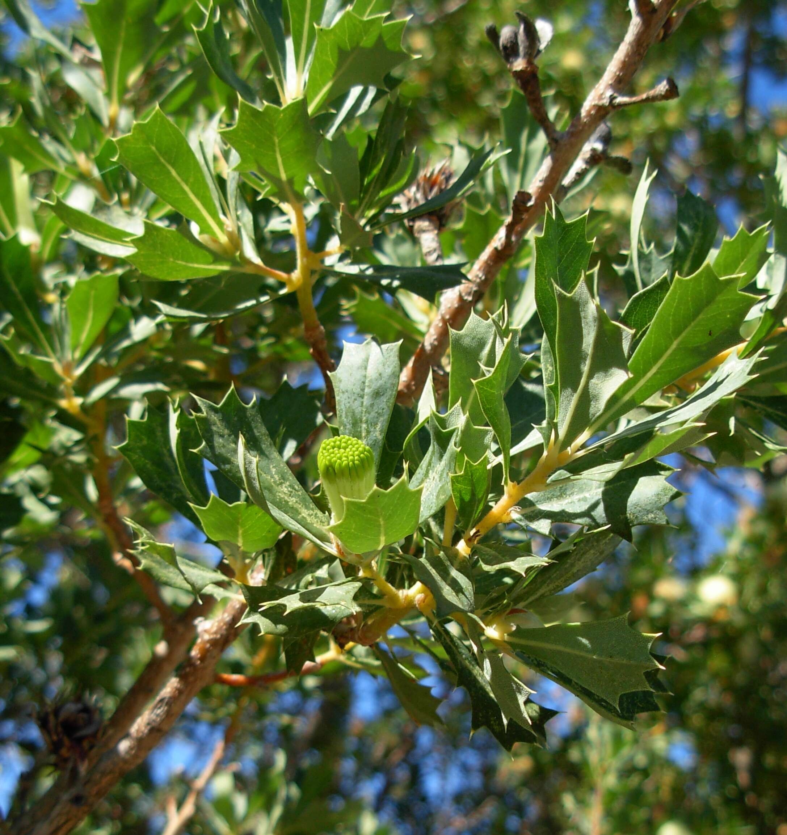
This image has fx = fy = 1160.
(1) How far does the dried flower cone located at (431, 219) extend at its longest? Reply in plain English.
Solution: 1.8in, roughly.
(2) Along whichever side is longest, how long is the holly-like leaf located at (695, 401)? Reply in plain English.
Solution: Probably 2.6in.
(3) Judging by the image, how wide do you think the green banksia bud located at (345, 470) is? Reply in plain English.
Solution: I'd say 0.7in.
